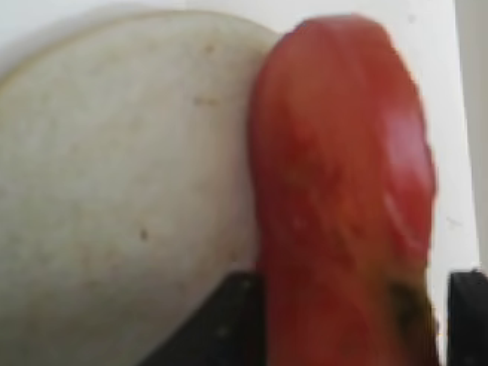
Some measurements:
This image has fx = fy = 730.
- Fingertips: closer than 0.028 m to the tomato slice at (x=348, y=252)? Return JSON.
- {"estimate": true}
